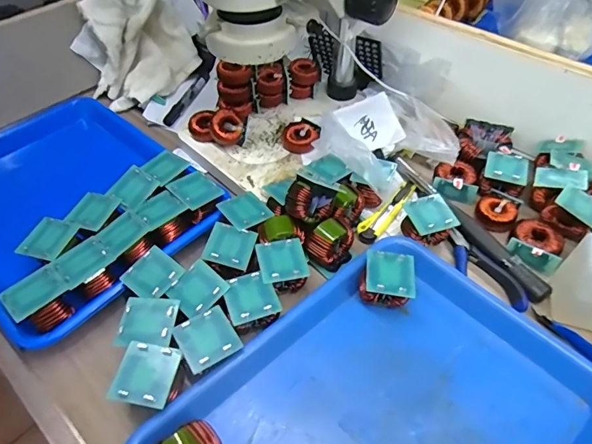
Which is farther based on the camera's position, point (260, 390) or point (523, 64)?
point (523, 64)

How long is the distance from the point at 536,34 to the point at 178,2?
55.4 cm

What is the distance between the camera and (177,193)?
462 mm

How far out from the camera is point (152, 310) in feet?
1.230

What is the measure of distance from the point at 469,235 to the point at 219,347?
0.961 feet

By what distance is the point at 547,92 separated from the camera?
1.652ft

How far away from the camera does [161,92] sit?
646mm

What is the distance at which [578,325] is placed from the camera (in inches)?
15.67

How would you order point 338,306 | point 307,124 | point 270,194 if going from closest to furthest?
point 338,306
point 270,194
point 307,124

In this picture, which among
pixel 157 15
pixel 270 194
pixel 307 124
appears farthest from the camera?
pixel 157 15

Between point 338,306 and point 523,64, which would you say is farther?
point 523,64

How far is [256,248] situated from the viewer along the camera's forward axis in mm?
422

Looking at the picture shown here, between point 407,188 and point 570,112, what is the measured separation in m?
0.206

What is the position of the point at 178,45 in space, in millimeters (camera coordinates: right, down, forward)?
(-184, -275, 670)

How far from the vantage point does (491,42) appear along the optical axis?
50.9cm

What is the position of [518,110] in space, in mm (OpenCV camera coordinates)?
(282, -141, 536)

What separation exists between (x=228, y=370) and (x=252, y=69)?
38.5 cm

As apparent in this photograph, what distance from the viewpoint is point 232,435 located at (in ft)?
1.139

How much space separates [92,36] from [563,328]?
2.288ft

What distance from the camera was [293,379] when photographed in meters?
0.375

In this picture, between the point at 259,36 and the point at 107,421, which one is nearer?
the point at 107,421

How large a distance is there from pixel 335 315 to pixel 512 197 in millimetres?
259

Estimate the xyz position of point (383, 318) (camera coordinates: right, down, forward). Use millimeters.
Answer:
(86, 94, 415)
